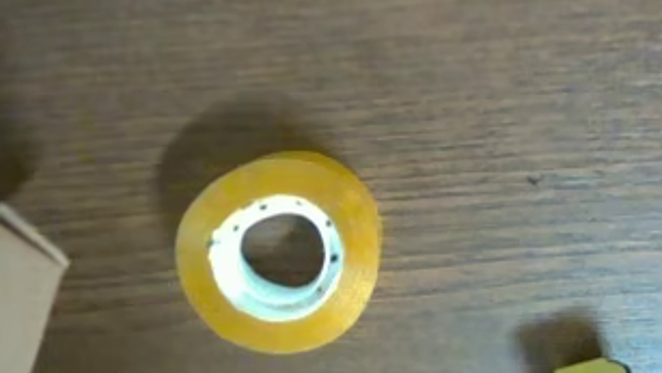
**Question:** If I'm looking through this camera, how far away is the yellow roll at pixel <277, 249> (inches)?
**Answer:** Around 8.2 inches

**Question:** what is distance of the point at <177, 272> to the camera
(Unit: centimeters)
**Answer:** Around 19.5 centimeters

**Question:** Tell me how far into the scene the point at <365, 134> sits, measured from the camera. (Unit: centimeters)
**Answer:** Around 20.0 centimeters

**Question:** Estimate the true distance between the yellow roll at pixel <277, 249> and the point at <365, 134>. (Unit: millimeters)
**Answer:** Around 43 millimeters

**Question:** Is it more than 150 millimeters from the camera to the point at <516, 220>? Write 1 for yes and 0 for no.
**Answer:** 1

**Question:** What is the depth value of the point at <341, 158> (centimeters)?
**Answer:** Around 20.2 centimeters

